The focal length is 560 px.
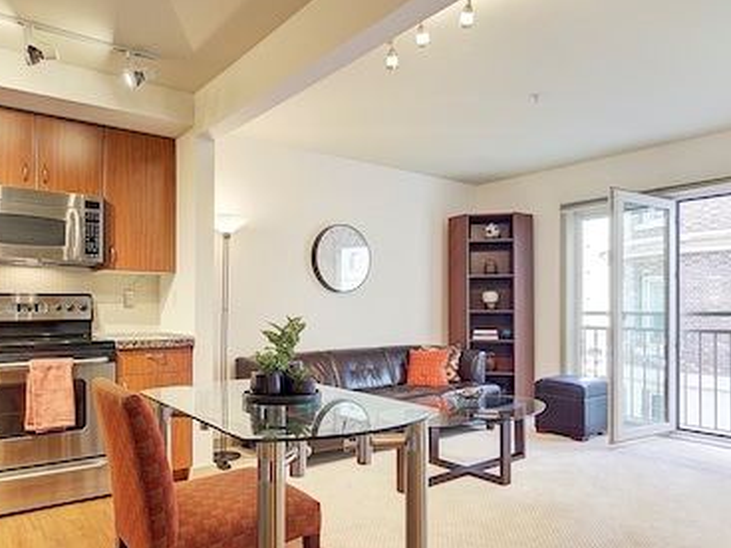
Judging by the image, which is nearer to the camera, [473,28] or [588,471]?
[473,28]

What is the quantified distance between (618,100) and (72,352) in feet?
12.8

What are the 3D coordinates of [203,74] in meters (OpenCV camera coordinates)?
(-0.97, -1.18, 3.43)

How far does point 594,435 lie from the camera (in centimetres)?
493

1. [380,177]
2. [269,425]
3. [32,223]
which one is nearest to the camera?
[269,425]

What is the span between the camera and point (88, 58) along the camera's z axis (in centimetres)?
319

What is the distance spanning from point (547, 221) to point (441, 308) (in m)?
1.41

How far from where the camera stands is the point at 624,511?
312 cm

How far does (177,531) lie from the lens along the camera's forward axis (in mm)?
1579

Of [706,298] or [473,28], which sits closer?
[473,28]

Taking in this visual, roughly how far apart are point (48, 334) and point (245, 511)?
241cm

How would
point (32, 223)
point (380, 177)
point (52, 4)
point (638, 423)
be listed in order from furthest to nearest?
1. point (380, 177)
2. point (638, 423)
3. point (32, 223)
4. point (52, 4)

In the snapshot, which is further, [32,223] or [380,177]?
[380,177]

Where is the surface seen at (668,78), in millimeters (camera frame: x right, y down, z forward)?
(1890, -1214, 3665)

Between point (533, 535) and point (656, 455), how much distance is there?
82.5 inches

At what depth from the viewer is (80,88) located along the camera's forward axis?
10.8ft

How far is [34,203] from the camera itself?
3.33m

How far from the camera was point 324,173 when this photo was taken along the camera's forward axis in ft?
17.3

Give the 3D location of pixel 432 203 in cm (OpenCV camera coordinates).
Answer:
(71, -74, 615)

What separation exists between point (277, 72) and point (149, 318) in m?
2.14

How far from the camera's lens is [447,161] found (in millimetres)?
5602

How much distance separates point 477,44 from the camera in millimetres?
3168

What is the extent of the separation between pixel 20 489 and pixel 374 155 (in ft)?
12.6
